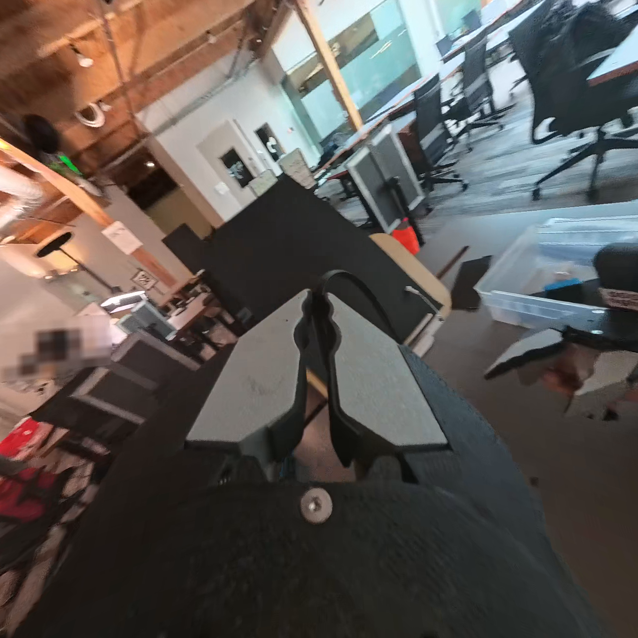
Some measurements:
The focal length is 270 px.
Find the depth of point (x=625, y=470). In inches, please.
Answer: About 12.9 in from the camera.
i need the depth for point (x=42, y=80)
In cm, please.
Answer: It's 325.9 cm away.
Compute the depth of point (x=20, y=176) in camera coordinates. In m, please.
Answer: Approximately 3.150 m.
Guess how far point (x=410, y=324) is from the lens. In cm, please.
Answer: The depth is 54.5 cm.
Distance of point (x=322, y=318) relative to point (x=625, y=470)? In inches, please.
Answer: I'd say 18.1 in.
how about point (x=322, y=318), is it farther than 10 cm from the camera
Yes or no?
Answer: Yes.
